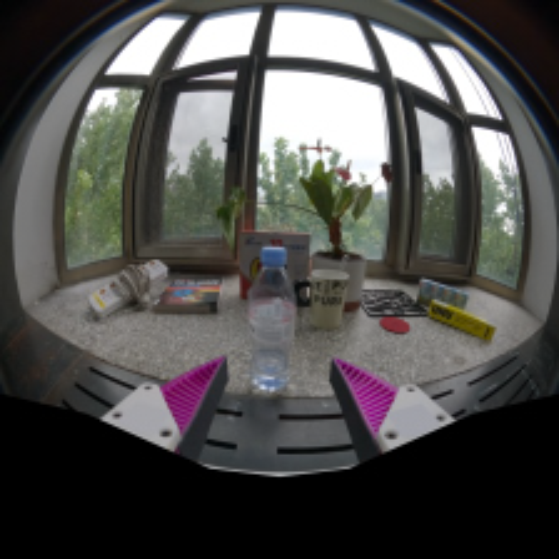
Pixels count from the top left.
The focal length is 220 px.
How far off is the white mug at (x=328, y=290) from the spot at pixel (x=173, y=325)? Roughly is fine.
38 cm.
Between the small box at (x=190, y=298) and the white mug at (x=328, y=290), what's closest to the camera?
The white mug.
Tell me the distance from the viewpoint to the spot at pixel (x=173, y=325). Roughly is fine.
48 cm.
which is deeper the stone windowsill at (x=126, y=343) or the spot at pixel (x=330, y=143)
The spot at pixel (x=330, y=143).
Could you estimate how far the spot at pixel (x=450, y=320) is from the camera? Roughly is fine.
49 cm.
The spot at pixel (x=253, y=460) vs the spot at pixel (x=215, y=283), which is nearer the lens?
The spot at pixel (x=253, y=460).
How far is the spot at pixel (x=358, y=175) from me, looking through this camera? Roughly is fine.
89 cm.
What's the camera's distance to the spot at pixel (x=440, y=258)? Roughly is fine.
97 cm.
